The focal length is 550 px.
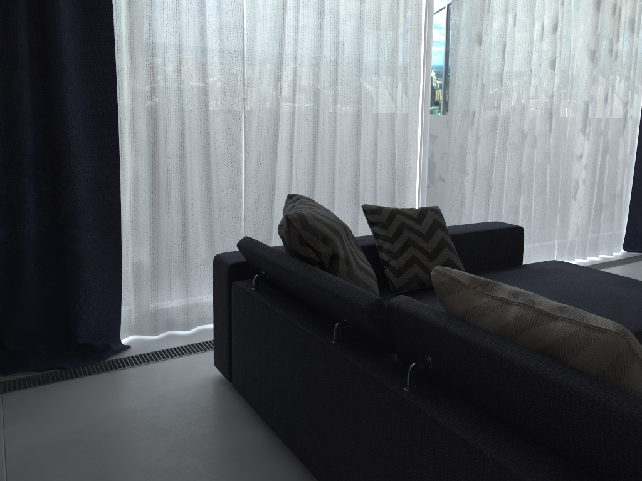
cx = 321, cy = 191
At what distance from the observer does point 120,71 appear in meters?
2.37

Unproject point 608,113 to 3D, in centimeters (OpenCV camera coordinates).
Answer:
(214, -58, 413)

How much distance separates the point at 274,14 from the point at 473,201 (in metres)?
1.70

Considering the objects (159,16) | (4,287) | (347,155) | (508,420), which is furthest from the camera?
(347,155)

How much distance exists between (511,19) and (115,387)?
3.03 m

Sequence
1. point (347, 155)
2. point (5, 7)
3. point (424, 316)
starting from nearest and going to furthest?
point (424, 316)
point (5, 7)
point (347, 155)

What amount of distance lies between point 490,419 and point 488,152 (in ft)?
8.57

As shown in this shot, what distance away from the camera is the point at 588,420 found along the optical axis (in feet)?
2.94

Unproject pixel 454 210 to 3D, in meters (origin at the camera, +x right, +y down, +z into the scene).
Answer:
(0.83, 0.12, 3.43)

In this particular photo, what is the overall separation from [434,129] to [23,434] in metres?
2.71

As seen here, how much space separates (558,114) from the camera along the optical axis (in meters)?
3.82

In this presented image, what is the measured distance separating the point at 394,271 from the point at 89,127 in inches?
54.7

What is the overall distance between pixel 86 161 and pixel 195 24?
78 centimetres

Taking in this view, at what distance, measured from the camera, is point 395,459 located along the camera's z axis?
4.02 ft

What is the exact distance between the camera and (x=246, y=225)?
277 centimetres

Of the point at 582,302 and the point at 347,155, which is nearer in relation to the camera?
the point at 582,302

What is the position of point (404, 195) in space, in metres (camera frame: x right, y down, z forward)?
(0.50, 0.02, 3.28)

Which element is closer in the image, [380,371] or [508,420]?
[508,420]

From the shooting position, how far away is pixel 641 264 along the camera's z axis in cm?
410

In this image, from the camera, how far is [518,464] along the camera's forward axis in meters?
0.96

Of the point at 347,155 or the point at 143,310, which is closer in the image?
the point at 143,310

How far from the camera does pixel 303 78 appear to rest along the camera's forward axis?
113 inches

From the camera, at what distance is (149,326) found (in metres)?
2.58
